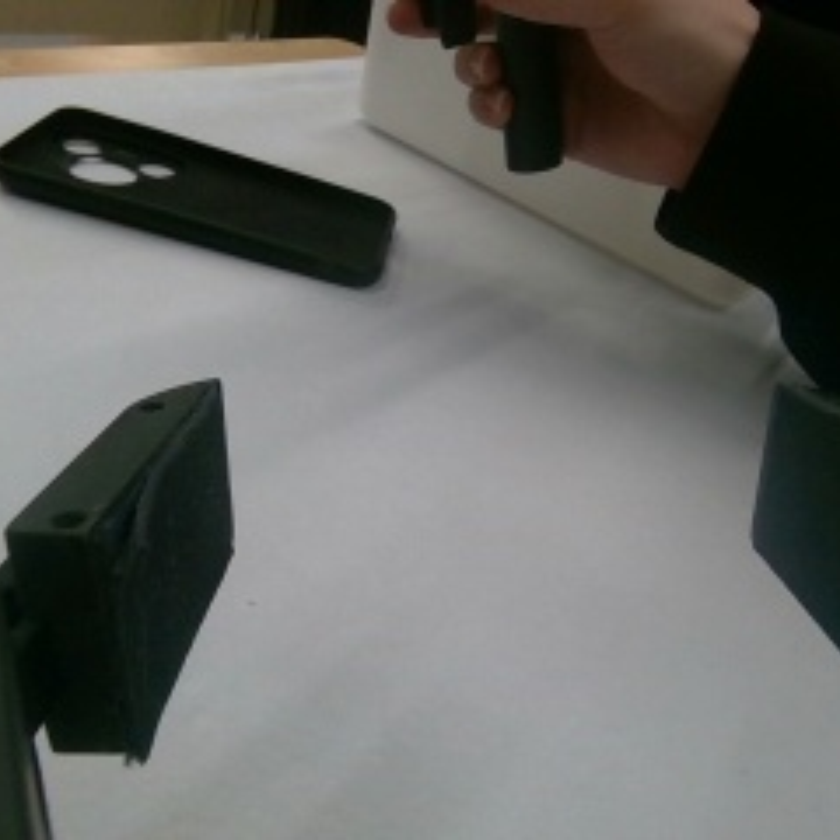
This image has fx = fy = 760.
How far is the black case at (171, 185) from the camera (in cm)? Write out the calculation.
Real size ~ 16.8 cm
Opposite edges: (10, 140), (385, 245)
Size in the image = sqrt((385 - 10)**2 + (245 - 140)**2) = 389 px
Depth = focal length * real size / size in the image = 760 * 16.8 / 389 = 32.8 cm
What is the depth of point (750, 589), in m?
0.24
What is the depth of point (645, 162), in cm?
30.1
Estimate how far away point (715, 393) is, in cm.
33.1
